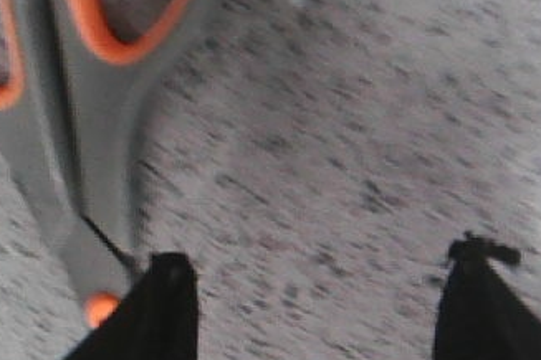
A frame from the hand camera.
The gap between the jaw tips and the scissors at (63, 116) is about 95 mm.
